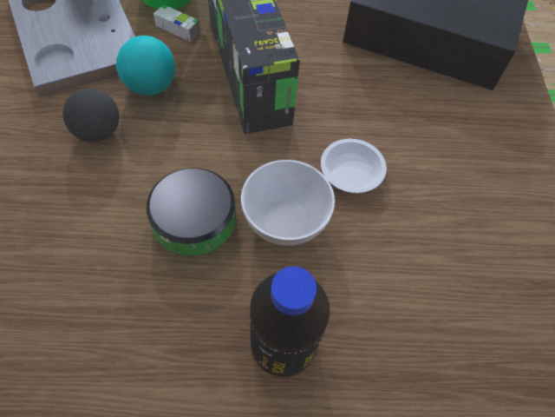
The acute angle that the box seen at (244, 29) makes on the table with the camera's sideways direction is 75 deg.
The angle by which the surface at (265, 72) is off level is 90 deg.
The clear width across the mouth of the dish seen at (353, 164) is 6.1 cm.
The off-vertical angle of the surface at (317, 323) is 32 deg.
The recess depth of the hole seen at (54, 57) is 0.7 cm.
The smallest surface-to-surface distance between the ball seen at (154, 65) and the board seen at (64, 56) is 0.4 cm.
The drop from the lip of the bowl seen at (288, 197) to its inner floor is 4.0 cm.
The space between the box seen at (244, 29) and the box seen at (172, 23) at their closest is 1.6 cm.
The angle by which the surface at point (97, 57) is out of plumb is 90 deg.
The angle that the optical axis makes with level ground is 59 deg.
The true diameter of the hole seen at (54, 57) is 4.5 cm.
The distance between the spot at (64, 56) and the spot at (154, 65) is 14.0 cm.
